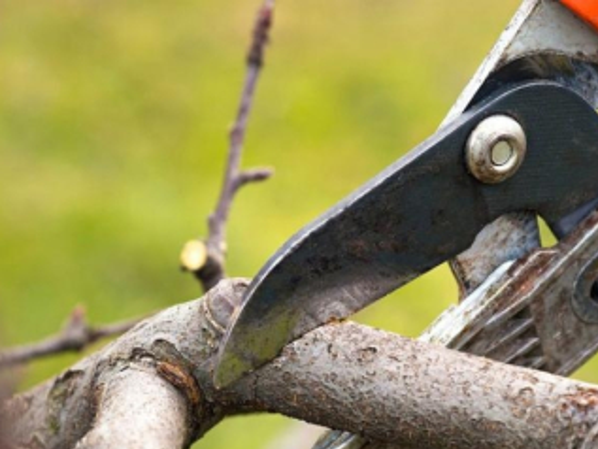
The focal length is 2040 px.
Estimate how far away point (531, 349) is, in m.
0.547
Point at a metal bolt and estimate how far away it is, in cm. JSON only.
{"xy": [497, 149], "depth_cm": 52.3}
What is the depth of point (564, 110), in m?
0.538
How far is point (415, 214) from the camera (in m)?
0.520
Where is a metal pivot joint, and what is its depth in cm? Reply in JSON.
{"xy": [583, 280], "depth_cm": 54.9}
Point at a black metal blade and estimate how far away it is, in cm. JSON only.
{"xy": [423, 217], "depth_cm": 52.1}
